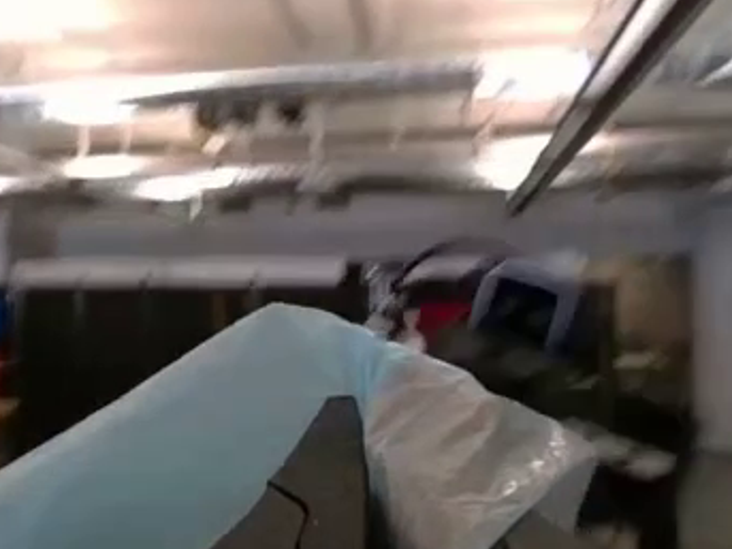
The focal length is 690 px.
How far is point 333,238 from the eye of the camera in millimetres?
4868

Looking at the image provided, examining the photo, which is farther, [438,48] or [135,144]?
[135,144]

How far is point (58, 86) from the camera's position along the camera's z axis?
365.4 centimetres

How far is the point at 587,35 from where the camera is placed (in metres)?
3.47

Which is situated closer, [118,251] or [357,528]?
[357,528]

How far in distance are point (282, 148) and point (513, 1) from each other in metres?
1.86

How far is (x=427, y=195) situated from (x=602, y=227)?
1.18 metres

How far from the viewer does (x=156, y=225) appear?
16.066 ft

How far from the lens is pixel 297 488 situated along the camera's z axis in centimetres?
7.3

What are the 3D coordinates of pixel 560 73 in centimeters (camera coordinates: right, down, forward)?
(93.7, -97.4, 350.7)

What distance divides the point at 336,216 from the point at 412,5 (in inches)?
73.86

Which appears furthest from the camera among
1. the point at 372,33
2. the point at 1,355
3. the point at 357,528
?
the point at 1,355

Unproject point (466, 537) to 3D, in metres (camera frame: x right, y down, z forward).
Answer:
(0.009, 0.024, 0.064)

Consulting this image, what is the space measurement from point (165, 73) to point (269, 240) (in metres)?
1.49

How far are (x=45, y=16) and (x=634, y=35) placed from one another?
2.63m

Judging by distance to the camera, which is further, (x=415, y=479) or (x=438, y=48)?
(x=438, y=48)

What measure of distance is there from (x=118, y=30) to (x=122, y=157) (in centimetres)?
126.8

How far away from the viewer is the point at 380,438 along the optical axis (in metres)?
0.09

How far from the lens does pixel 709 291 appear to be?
4.69 metres

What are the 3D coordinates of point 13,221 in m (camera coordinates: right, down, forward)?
(-2.579, -0.393, 4.858)

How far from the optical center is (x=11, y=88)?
144.58 inches

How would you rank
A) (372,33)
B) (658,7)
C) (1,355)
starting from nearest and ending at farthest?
(658,7) → (372,33) → (1,355)

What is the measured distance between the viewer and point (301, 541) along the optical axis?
6.2 cm
